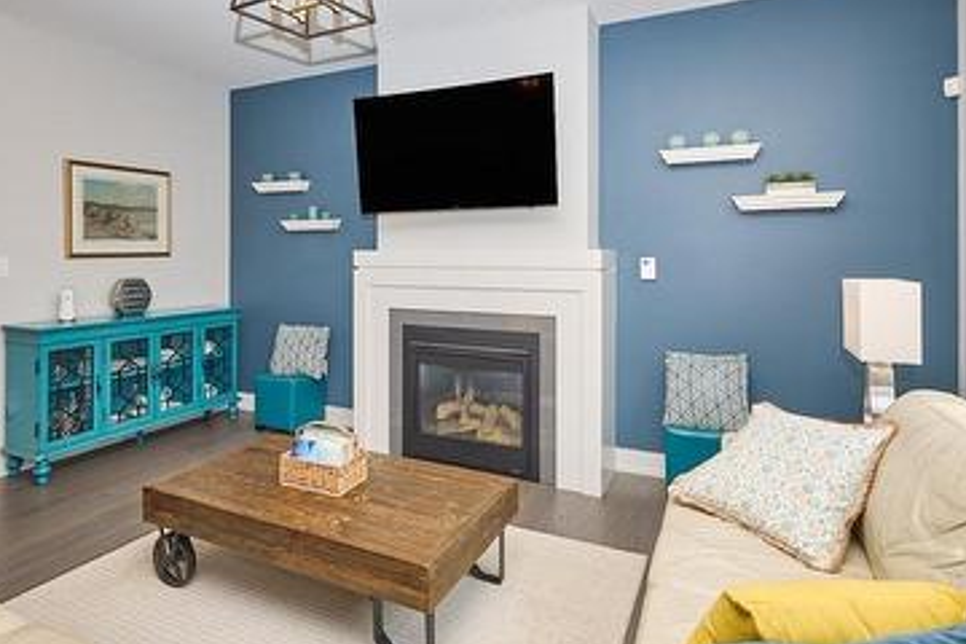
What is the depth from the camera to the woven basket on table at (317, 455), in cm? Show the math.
Edges: (277, 463), (368, 463)
True size parallel to the image plane ≈ 32.5 cm
Apparent size = 368 - 277 = 91 px
Focal length ≈ 600 px
Depth = focal length · true size / apparent size = 600 · 32.5 / 91 = 214.3 cm
